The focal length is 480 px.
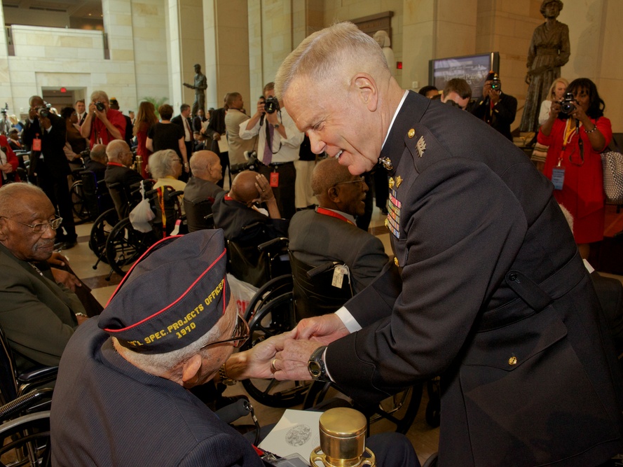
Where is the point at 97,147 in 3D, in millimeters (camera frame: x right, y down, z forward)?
(-2535, -1019, 5667)

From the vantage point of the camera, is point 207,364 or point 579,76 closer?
point 207,364

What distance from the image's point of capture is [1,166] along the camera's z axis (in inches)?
227

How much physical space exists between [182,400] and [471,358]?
610mm

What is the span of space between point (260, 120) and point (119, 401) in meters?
5.11

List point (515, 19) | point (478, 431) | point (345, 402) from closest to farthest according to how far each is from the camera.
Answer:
point (478, 431), point (345, 402), point (515, 19)

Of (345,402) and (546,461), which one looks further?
(345,402)

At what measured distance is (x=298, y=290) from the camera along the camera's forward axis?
8.07 feet

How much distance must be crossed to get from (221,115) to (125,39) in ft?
43.7

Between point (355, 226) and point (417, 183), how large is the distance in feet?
5.30

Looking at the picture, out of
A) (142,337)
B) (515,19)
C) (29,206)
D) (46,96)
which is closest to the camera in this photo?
(142,337)

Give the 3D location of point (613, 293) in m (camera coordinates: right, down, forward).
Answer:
(1.10, 0.22, 1.79)

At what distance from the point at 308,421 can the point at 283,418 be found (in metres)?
0.09

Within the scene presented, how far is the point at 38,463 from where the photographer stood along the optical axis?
1.66 metres

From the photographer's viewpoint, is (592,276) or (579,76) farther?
(579,76)

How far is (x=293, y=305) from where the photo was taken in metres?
2.88

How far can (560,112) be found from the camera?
3.77 m

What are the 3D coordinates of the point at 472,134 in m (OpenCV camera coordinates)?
(0.33, -0.20, 1.01)

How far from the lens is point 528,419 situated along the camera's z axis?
1019 millimetres

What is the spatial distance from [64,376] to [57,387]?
0.05 metres

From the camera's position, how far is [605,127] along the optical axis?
140 inches

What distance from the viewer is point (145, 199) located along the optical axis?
430cm

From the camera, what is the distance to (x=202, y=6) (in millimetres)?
11600
